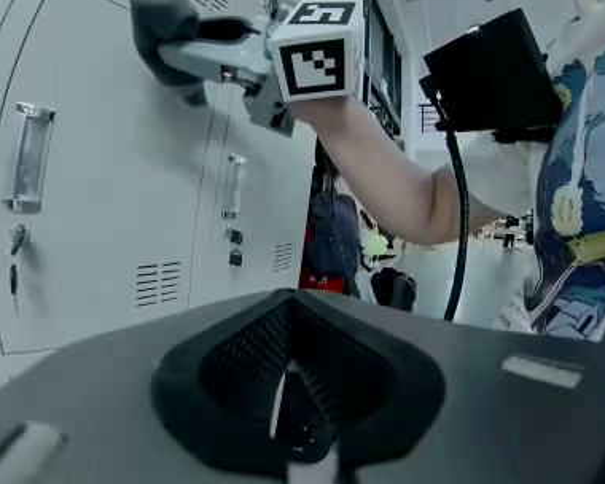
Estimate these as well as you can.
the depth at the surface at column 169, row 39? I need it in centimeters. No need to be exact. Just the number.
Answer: 15
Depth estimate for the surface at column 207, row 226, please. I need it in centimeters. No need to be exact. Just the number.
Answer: 36
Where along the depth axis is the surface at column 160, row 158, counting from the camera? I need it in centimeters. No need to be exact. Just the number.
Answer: 26
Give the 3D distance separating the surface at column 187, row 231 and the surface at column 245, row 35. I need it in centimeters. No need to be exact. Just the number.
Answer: 27
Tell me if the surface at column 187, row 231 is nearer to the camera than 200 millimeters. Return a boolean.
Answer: False
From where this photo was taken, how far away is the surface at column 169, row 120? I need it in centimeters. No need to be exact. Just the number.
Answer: 26
